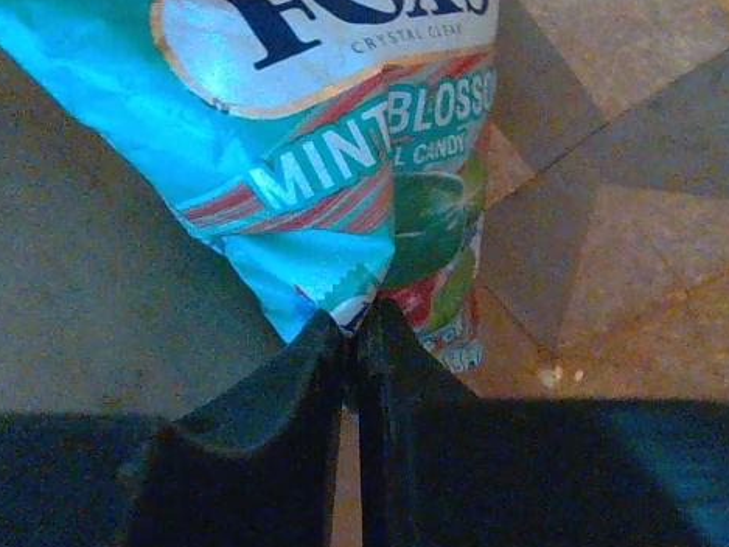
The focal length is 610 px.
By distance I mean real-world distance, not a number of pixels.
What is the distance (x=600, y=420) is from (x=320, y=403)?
2.91 inches

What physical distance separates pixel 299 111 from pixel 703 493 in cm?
11.4

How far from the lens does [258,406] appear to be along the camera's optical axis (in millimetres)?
82

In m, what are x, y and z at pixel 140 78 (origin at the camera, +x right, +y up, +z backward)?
(-0.047, 0.041, -0.128)

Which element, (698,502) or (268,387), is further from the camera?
(268,387)

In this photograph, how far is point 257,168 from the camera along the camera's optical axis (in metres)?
0.135

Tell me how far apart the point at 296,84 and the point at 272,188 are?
2.3 cm

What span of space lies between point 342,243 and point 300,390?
6.0cm

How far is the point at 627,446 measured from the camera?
0.108 ft

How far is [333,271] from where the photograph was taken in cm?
14.5

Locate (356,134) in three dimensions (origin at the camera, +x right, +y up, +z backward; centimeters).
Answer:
(-0.2, 3.1, -13.5)

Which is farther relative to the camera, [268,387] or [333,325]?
[333,325]

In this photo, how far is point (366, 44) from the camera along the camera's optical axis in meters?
0.136

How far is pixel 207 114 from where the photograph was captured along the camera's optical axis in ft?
0.427

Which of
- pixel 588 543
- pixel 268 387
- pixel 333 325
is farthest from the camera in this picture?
pixel 333 325

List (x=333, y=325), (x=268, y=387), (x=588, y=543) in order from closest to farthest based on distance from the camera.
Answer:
(x=588, y=543) → (x=268, y=387) → (x=333, y=325)

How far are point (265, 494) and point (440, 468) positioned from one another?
0.074ft

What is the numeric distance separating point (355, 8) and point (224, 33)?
0.031 metres

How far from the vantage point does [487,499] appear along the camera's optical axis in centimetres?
3.5

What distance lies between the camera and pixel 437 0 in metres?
0.143

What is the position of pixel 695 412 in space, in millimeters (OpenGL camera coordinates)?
(19, -8, -34)

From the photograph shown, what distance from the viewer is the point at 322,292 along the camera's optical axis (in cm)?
14.7
